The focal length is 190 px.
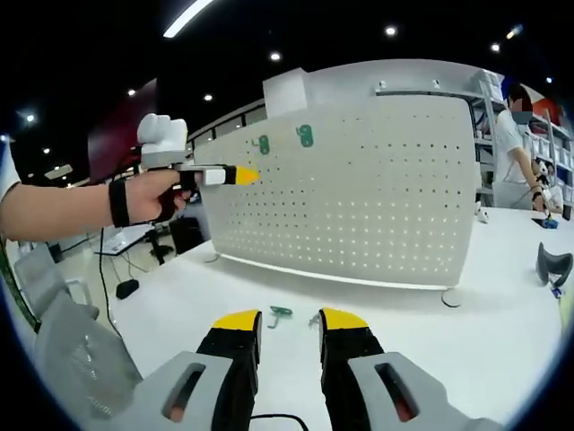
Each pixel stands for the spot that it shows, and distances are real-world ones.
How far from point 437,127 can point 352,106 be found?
156 mm

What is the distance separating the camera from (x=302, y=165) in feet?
1.198

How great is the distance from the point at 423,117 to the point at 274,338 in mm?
447

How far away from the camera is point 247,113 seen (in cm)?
359.5

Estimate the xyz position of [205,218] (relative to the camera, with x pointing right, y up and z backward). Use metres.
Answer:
(-1.135, 0.048, -2.381)

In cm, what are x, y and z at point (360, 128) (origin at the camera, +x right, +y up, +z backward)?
(12.2, 16.3, -28.6)

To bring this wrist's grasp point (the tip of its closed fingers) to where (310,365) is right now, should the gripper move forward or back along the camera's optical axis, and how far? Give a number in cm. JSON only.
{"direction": "forward", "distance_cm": 8.6}

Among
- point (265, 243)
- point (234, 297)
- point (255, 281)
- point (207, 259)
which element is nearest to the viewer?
point (234, 297)

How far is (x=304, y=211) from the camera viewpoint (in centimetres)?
39.9

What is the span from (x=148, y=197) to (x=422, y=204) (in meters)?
0.418

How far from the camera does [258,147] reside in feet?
1.320

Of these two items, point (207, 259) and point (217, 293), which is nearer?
point (217, 293)

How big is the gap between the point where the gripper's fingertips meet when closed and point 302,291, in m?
0.283

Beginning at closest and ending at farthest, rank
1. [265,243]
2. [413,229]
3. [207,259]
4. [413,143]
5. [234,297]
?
[413,143]
[413,229]
[234,297]
[265,243]
[207,259]

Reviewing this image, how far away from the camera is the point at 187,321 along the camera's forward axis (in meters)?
0.318

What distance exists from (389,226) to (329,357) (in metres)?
0.308

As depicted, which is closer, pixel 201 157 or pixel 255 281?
pixel 255 281

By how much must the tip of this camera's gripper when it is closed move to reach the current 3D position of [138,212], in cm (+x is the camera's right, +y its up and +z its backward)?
(-20.2, 6.8, -5.5)

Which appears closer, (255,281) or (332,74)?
(255,281)

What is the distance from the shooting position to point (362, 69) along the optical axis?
195.5 centimetres

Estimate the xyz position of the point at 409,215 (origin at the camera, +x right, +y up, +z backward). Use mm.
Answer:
(212, 13, -290)

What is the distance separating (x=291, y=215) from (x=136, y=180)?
12.31 inches

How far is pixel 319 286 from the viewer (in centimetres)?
39.8

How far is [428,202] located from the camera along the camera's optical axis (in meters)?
0.265

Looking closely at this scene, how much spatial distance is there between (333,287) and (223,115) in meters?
4.773

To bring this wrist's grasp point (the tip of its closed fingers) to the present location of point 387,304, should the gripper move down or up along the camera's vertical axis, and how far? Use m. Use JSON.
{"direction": "down", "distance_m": 0.100}

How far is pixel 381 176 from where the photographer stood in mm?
296
